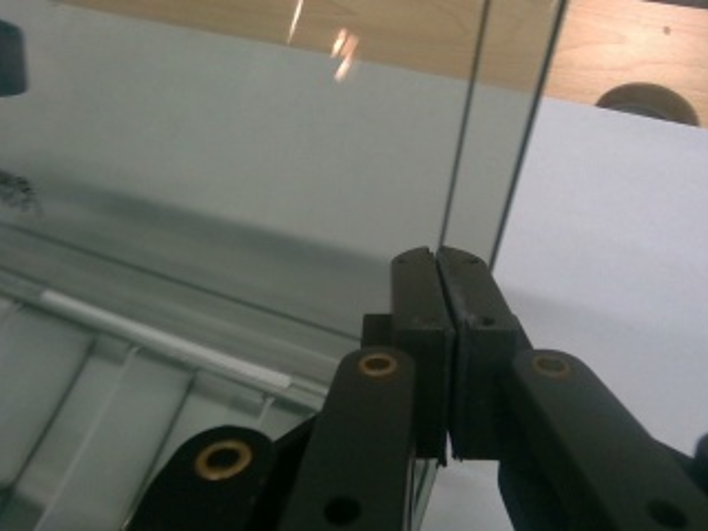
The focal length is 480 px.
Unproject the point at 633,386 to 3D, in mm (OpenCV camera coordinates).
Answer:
(101, 43, 165)

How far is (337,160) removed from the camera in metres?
0.225

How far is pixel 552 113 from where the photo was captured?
216 mm

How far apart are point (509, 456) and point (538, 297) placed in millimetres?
124

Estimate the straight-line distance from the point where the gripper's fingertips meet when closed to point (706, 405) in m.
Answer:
0.124

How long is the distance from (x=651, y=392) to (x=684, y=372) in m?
0.015

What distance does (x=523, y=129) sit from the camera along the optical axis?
0.708 feet

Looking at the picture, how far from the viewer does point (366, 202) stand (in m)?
0.211

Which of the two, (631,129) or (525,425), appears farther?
(631,129)

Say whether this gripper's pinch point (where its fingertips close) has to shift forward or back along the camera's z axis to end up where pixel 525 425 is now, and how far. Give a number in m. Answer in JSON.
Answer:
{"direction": "back", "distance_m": 0.048}

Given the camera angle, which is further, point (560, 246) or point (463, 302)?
point (560, 246)

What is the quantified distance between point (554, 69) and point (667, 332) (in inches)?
6.05

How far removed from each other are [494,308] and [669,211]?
15.3 centimetres

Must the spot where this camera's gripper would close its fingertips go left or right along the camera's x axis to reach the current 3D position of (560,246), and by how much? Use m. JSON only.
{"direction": "right", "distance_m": 0.067}

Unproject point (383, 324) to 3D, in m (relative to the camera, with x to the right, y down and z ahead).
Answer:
(0.006, 0.011, 0.089)

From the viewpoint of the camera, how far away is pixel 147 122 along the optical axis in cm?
24.9

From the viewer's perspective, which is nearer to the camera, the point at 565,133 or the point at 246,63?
the point at 565,133

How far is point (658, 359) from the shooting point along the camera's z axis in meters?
0.167

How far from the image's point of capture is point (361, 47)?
0.275 metres

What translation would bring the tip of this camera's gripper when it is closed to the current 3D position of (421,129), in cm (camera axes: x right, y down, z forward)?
(1.5, -7.1, 11.5)

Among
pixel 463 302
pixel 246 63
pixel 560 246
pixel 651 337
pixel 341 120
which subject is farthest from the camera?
pixel 246 63

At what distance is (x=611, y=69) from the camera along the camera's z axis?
0.243 metres

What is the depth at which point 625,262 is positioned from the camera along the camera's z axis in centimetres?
18.3

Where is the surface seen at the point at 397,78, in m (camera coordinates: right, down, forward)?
(0.022, -0.095, 0.243)

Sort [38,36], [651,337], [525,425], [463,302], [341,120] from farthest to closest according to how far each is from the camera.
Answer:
1. [38,36]
2. [341,120]
3. [651,337]
4. [463,302]
5. [525,425]

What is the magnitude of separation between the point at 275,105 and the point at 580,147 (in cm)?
14.9

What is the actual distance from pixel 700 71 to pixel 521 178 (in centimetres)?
12.5
